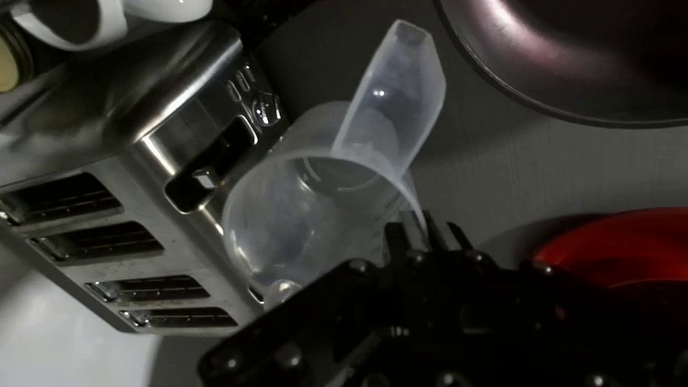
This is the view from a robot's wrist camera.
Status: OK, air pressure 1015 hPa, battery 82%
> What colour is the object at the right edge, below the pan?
It is red.
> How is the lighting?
Dim, with some bright reflections
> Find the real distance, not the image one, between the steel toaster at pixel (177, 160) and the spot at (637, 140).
I get 15.4 inches.
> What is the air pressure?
The air pressure is 1015 hPa.
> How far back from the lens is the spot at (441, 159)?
Approximately 16.5 inches.
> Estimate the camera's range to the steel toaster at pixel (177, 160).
11.2 inches, roughly.
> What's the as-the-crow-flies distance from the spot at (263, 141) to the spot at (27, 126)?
Best guess: 7.9 inches.
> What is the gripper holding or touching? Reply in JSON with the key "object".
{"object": "clear plastic jug"}
